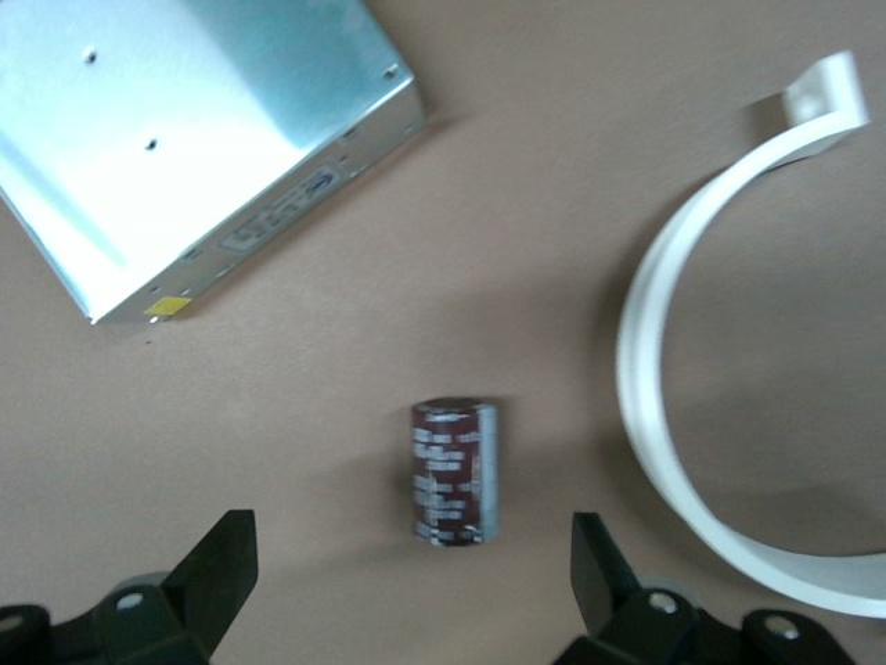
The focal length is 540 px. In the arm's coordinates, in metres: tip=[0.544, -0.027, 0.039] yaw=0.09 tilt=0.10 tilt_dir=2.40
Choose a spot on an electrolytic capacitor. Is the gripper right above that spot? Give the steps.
Electrolytic capacitor: at (453, 473)
Going straight down, the gripper lands at: (420, 521)
Offset right in the picture ≈ 0.012 m
Offset up in the picture ≈ 0.017 m
Picture right, in the arm's axes = (cos(yaw), sin(yaw)) = (cos(0.09), sin(0.09)) = (0.996, 0.090)
Picture up, in the arm's axes = (-sin(yaw), cos(yaw)) = (-0.090, 0.996)
Move = offset right × picture right + offset up × picture up = 0.012 × (0.996, 0.090) + 0.017 × (-0.090, 0.996) = (0.010, 0.018) m
Goal = tip + move = (0.544, -0.027) + (0.010, 0.018) = (0.554, -0.009) m
Distance to move = √(0.010² + 0.018²) = 0.021 m
Lined up (within 0.02 m)? 0.021 ≥ 0.02, so no
